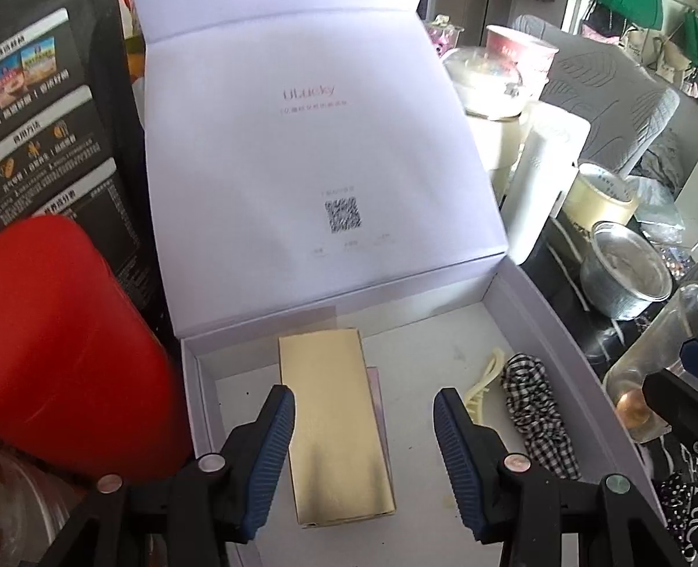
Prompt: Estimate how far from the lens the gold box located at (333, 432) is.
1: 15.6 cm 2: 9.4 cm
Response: 1

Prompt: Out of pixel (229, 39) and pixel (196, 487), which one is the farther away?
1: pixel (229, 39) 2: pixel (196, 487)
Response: 1

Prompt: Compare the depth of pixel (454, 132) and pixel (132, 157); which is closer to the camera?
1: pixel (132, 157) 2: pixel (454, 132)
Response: 1

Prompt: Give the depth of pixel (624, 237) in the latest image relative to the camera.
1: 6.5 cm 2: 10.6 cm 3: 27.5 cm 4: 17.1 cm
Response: 3

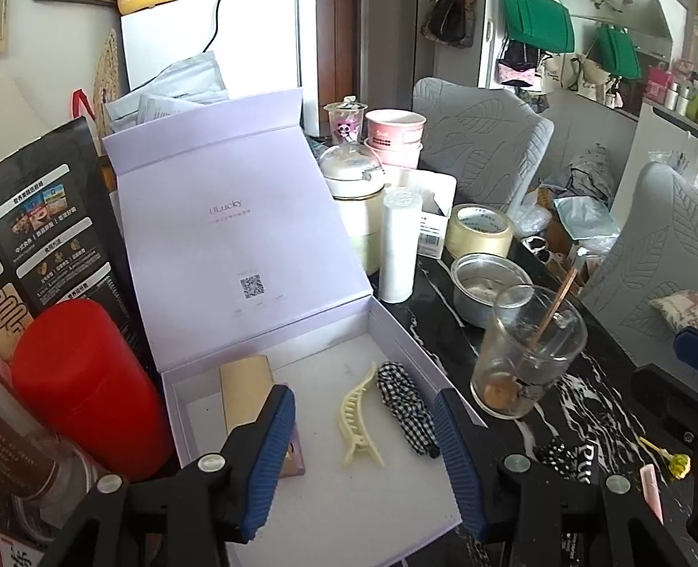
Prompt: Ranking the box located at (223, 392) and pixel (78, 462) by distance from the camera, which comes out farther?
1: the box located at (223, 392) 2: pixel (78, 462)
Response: 1

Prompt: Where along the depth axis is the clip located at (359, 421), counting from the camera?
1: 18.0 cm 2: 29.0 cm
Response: 2

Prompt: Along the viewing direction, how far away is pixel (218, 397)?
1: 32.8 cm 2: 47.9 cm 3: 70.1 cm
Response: 1

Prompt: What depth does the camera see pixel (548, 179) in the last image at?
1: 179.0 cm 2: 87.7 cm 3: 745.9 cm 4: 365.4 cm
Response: 1

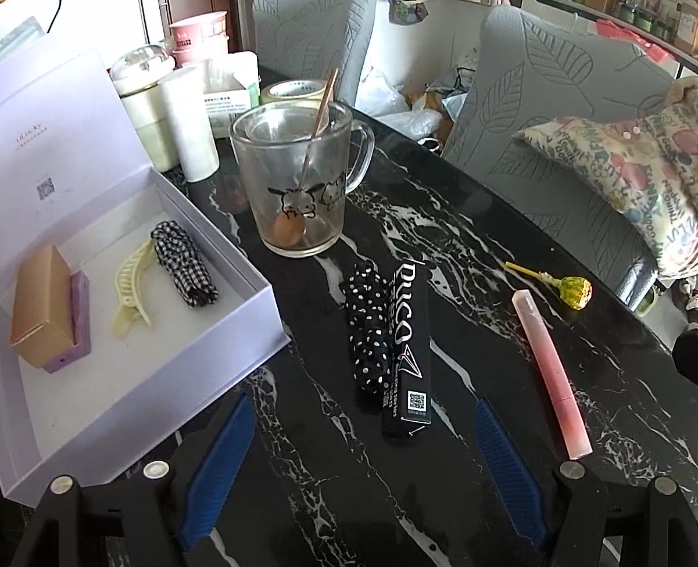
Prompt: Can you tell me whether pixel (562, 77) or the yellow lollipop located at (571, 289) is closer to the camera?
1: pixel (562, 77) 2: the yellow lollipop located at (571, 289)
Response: 2

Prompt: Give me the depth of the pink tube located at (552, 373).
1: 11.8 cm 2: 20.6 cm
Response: 2

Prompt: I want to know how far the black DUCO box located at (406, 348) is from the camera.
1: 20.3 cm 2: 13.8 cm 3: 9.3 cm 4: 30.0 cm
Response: 1

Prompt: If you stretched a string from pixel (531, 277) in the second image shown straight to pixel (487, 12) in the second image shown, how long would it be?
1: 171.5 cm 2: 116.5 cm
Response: 1

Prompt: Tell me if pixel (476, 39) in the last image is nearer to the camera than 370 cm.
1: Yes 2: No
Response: 1

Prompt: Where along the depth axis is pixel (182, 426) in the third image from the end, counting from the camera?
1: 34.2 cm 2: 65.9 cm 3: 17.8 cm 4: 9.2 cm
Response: 3

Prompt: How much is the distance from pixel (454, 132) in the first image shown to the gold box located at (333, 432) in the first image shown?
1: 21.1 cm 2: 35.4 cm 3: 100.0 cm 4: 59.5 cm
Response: 1

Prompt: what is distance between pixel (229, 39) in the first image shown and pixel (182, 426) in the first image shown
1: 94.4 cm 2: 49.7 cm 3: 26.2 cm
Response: 3

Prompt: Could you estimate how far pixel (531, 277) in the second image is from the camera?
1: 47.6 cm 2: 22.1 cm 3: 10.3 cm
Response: 1

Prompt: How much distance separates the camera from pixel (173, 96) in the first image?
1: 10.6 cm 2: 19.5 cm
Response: 2

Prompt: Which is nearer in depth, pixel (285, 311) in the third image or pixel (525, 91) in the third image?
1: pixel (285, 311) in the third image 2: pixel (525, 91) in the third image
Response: 1

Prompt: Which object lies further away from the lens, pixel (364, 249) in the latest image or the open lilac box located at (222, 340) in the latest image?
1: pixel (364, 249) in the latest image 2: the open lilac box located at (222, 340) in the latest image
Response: 1

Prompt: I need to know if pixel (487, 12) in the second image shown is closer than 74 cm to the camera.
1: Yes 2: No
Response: 2

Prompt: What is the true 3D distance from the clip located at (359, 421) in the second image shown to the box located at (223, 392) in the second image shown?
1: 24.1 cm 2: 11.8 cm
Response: 2

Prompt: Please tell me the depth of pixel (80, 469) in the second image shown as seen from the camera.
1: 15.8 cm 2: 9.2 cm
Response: 1

